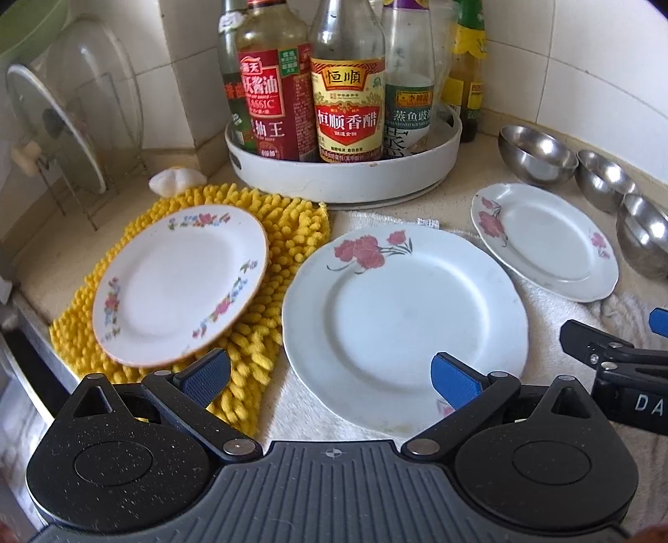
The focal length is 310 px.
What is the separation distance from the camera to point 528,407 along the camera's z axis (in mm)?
80

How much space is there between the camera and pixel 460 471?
5.1 cm

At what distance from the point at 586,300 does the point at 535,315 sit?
0.204 ft

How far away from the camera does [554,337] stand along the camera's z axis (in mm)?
204

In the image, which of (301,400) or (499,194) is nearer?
(301,400)

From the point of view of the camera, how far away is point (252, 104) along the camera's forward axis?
236 mm

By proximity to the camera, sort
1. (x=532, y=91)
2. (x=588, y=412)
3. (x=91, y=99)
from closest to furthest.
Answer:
(x=588, y=412) → (x=91, y=99) → (x=532, y=91)

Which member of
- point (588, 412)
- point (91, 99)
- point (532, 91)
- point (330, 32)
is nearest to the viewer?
point (588, 412)

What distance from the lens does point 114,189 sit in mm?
357

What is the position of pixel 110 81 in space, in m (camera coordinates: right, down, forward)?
(-0.256, -0.232, 0.239)

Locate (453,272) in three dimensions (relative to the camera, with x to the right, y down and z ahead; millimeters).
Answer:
(102, -9, 256)

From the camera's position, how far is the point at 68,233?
0.34m

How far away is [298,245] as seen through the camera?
27.3cm

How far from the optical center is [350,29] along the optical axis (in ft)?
0.58

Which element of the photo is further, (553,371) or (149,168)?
(149,168)

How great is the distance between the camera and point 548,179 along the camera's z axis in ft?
1.01

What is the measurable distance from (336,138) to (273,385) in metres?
0.21

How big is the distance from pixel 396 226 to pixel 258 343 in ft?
0.51

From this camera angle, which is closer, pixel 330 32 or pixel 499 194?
pixel 330 32

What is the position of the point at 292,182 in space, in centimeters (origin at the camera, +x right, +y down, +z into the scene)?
(-3.9, -9.5, 29.0)

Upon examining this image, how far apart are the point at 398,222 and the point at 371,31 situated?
17.8 centimetres

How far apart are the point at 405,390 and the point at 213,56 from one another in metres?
0.43

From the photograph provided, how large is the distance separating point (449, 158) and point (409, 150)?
47 millimetres
